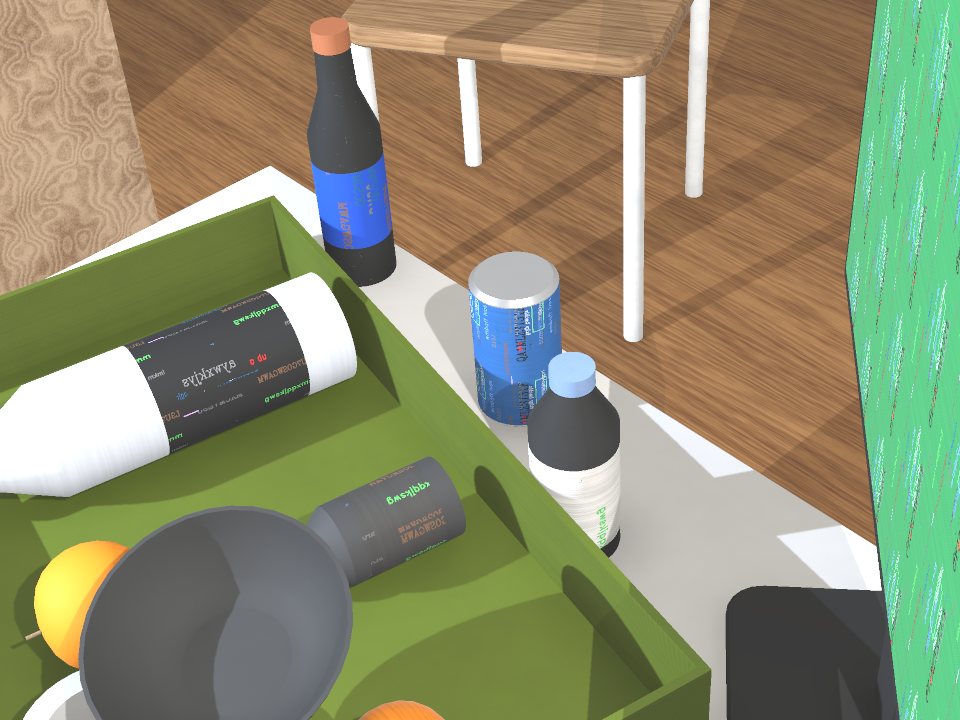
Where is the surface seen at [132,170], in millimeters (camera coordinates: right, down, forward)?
(-392, -214, 1706)

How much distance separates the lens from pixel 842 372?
2.106 m

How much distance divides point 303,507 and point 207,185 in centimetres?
156.5

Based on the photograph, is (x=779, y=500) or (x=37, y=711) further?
(x=779, y=500)

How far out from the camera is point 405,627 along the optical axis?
1.003 metres

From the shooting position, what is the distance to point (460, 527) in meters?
1.035

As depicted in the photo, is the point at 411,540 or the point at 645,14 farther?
the point at 645,14

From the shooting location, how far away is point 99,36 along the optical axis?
159.8cm

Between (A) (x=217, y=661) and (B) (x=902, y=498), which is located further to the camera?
(A) (x=217, y=661)

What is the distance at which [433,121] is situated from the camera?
2.683 m

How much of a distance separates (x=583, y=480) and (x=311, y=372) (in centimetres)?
25.8

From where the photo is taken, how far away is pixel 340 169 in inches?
48.06

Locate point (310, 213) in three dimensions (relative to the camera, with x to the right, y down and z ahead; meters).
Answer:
(-0.155, -0.134, 1.387)

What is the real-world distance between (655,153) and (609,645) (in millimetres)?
1680

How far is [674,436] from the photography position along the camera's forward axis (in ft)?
3.714

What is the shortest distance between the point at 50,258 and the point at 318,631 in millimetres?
909

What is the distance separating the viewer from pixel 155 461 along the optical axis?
1141 mm
